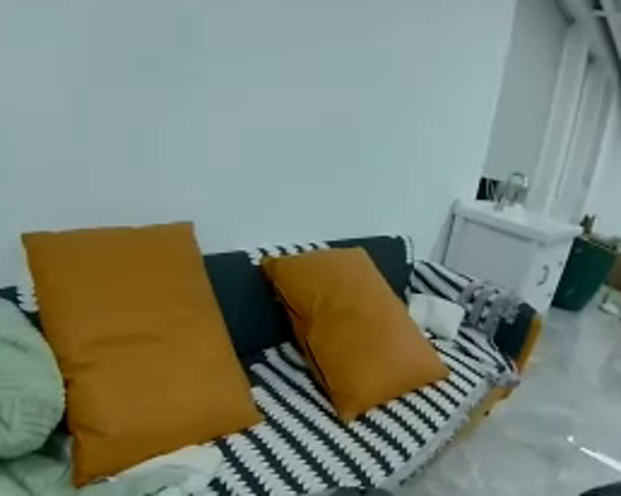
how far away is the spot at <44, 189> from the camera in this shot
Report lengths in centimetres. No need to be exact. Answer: ~72 cm
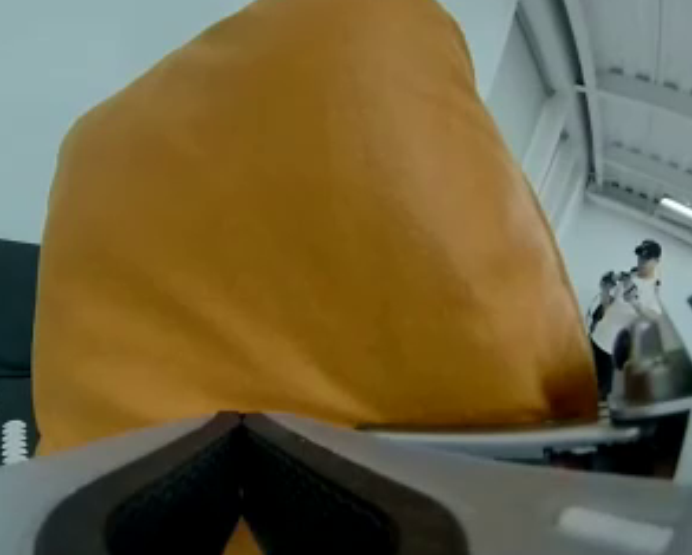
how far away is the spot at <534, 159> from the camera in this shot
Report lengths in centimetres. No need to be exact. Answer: ~308 cm
